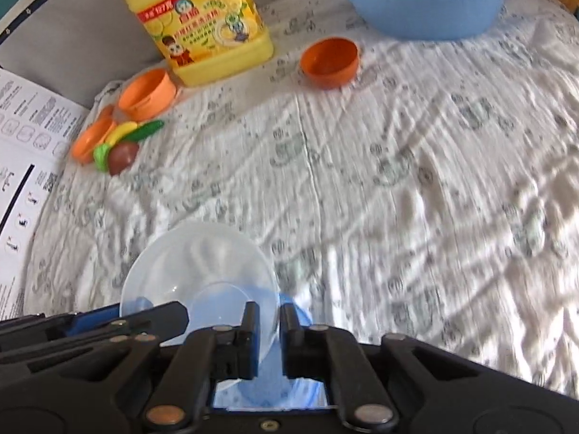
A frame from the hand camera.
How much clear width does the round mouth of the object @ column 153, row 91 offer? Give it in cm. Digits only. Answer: 8.8
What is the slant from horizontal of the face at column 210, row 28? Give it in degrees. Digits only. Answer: 87
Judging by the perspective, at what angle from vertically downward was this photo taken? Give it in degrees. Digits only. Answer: 38
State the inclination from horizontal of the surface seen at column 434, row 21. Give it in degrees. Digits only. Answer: 68
